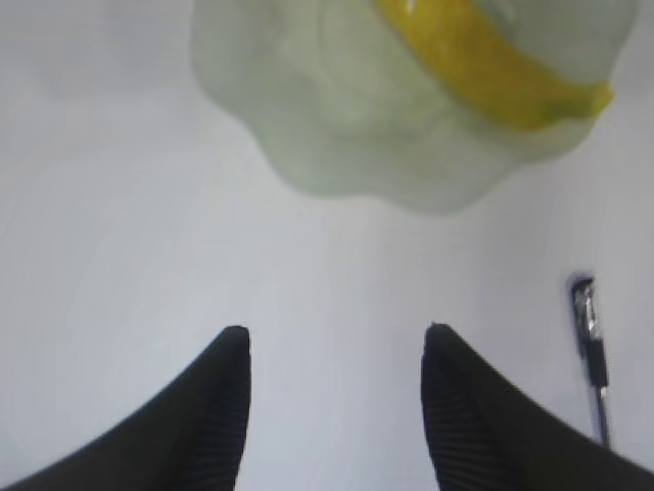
Q1. How far is the banana at (481, 60) located from the plate at (307, 123) (inches)?
A1. 4.0in

Q2. Give me the depth of the plate at (307, 123). Answer in inches.
A2. 11.6in

Q3. How far does the camera sit from the banana at (481, 60) (inches)?
A3. 9.9in

Q4. is point (273, 404) further away than 23in from cam
A4. no

